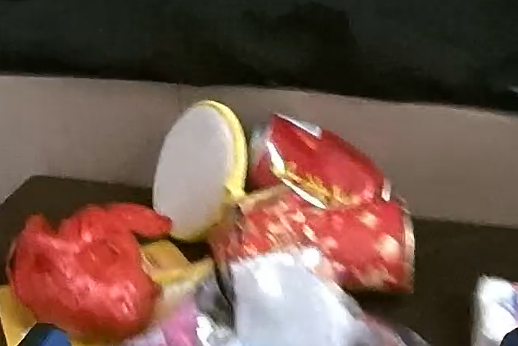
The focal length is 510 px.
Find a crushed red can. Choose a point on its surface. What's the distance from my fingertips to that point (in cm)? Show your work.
Where the fingertips would meet: at (284, 310), depth ≈ 13.1 cm
Crushed red can: at (313, 160), depth ≈ 37.2 cm
Forward = object depth - fingertip depth = 37.2 - 13.1 = 24.1 cm
Right of the fingertips ≈ 2.1 cm
Down from the fingertips ≈ -4.9 cm
Distance = √(forward² + right² + down²) = √(24.1² + 2.1² + (-4.9)²) = 24.7 cm
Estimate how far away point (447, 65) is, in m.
0.360
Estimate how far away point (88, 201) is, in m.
0.429
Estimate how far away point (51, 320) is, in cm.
25.2
